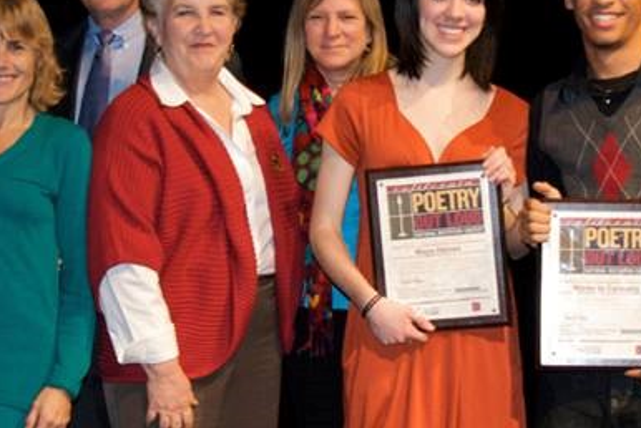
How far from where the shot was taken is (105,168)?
10.8ft

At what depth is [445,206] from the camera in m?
3.14

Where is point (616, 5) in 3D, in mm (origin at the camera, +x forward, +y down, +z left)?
(3110, -431, -612)

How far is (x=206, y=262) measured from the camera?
3.27m

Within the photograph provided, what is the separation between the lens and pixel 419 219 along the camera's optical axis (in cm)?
314

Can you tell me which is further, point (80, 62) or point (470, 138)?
point (80, 62)

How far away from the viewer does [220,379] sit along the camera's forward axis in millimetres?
3343

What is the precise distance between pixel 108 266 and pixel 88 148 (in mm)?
300

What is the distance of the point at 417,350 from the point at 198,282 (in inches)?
19.2

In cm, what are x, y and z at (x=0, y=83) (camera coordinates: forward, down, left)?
(332, -28, 69)

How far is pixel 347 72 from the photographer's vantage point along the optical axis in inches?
144

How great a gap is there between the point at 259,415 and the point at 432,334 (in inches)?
19.4

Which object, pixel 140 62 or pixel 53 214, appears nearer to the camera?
pixel 53 214

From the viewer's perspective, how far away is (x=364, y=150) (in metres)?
3.23

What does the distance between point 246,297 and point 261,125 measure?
1.34 feet

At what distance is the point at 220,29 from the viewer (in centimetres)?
330

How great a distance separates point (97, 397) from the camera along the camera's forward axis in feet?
12.7

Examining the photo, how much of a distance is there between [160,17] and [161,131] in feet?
0.87

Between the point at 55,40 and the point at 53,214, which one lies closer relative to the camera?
the point at 53,214

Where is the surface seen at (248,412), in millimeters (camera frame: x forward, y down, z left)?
(3409, 441, 160)

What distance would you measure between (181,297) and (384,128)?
0.56 metres
